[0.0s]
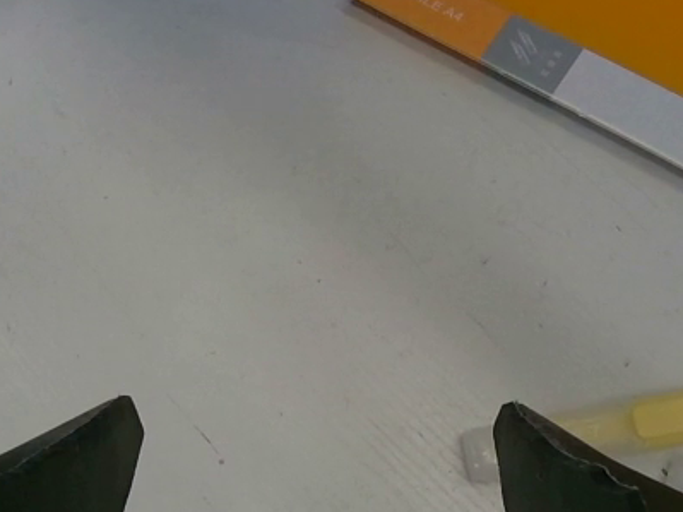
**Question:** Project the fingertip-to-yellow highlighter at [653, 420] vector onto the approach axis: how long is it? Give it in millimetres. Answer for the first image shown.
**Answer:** About 76 mm.

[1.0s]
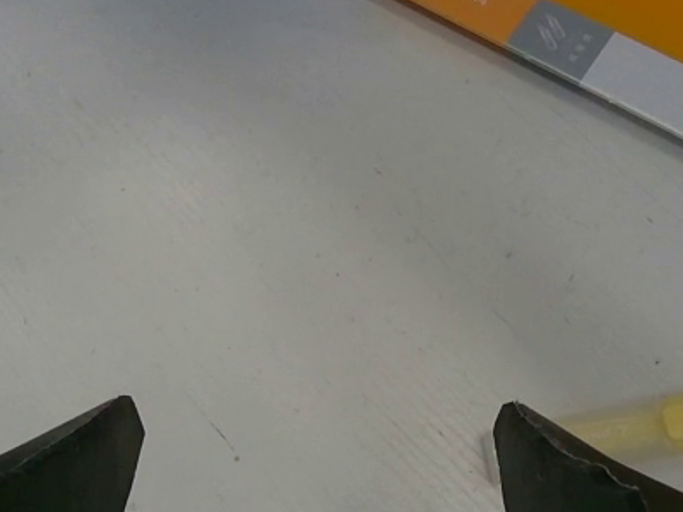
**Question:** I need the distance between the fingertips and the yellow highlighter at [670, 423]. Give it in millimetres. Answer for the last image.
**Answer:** About 189 mm.

